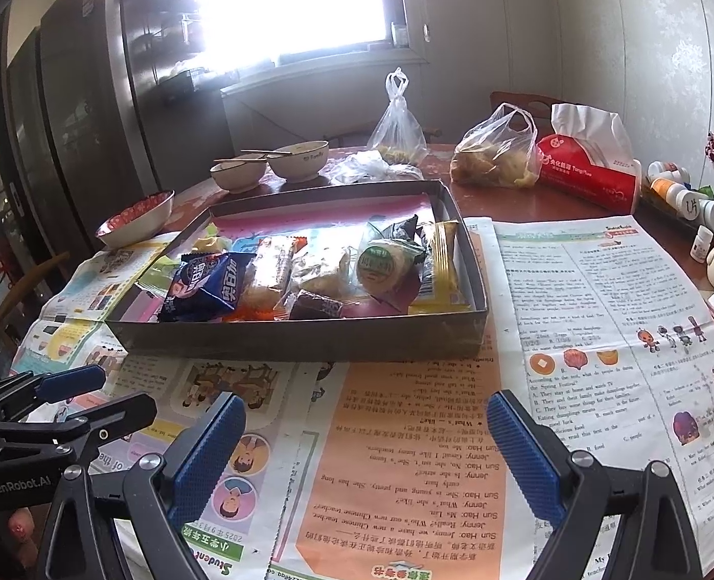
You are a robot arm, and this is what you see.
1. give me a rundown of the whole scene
A table covered partly in printed newspaper holds a shallow open box of wrapped snacks. Behind it are bowls with chopsticks, tied plastic bags and a red pack of tissues, with a bright window at the back. Two gripper fingers with blue pads reach in from the bottom of the view.
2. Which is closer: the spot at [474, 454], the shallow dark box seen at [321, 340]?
the spot at [474, 454]
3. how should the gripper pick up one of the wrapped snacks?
Pinch it gently by the sides or the wrapper edge so the food inside doesn't get crushed.
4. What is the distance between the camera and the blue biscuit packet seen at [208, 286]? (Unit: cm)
19.8 cm
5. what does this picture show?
A robot gripper facing an open box of packaged snacks on a newspaper-covered table indoors.
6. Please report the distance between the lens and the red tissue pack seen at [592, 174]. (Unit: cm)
33.9 cm
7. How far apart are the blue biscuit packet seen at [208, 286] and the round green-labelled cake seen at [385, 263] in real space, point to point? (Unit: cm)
12.2 cm
